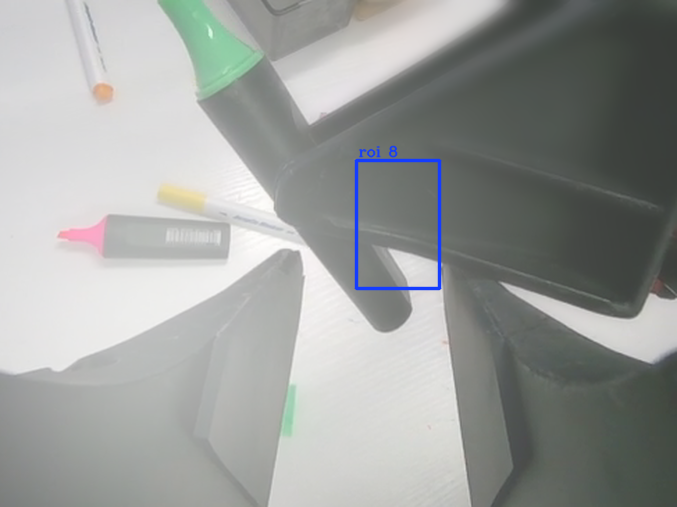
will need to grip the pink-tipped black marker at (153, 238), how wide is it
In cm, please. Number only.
2.5
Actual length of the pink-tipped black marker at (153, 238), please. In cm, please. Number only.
9.8
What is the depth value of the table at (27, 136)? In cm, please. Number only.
34.2
